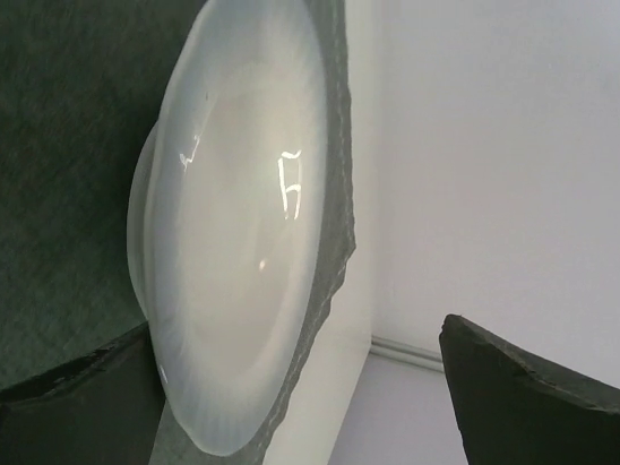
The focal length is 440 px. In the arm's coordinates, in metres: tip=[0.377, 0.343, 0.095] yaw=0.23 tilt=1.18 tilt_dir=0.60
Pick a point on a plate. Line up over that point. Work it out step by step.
Plate: pixel (235, 226)
Going straight down, the gripper lands at: (108, 266)
Offset right in the image ~ 0.067 m
Offset up in the image ~ -0.008 m, ignoring height (the point only appears above the landing spot because of the viewpoint)
Image right, in the arm's axes = (cos(yaw), sin(yaw)) = (cos(0.23), sin(0.23)) = (0.974, 0.228)
Image up, in the arm's axes = (-sin(yaw), cos(yaw)) = (-0.228, 0.974)
Move = offset right * image right + offset up * image up = 0.067 * (0.974, 0.228) + (-0.008) * (-0.228, 0.974) = (0.067, 0.007) m
Target = tip + move = (0.377, 0.343) + (0.067, 0.007) = (0.444, 0.350) m
Length of the move = sqrt(0.067**2 + 0.007**2) = 0.067 m
Lined up before moving (within 0.02 m)? 0.067 >= 0.02, so no
